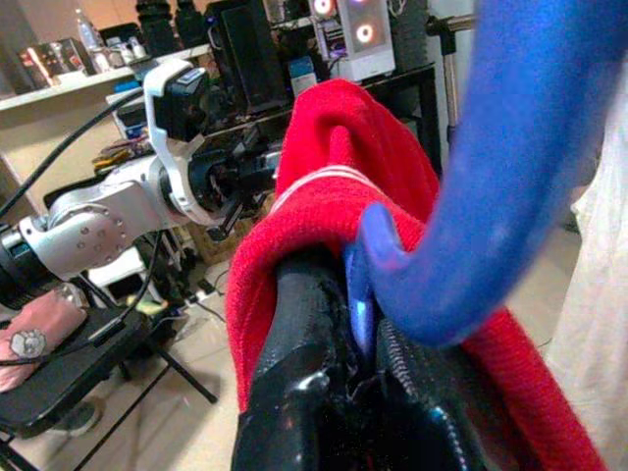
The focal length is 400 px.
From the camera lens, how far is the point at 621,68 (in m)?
0.05

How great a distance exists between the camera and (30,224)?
0.30 meters

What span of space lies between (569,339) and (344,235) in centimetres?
75.2

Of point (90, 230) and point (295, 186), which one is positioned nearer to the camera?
point (295, 186)

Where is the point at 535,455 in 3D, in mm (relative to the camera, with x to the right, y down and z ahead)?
(36, 36, 64)

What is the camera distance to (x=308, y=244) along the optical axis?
0.267ft

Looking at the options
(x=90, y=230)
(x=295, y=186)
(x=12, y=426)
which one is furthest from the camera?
(x=12, y=426)

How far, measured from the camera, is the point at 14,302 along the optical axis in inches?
12.08

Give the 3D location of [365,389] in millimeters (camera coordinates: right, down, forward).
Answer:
(8, 25, 62)

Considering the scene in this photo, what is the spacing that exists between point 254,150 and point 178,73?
0.08 meters

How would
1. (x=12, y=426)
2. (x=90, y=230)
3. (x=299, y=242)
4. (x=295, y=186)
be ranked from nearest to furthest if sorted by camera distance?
(x=299, y=242) < (x=295, y=186) < (x=90, y=230) < (x=12, y=426)

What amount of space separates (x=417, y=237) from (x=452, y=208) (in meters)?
0.02

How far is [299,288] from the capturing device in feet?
0.24

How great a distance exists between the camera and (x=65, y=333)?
1.04m

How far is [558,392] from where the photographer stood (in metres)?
0.06

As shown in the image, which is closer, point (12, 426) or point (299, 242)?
point (299, 242)

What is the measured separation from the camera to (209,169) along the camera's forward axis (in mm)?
297

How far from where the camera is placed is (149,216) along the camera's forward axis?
32.4 cm

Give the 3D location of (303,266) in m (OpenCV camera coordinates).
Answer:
(-0.002, 0.007, 0.079)

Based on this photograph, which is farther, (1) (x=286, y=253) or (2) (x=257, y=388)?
(1) (x=286, y=253)

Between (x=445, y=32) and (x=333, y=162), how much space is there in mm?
548

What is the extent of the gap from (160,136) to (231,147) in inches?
2.06

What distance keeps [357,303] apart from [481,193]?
0.094 feet
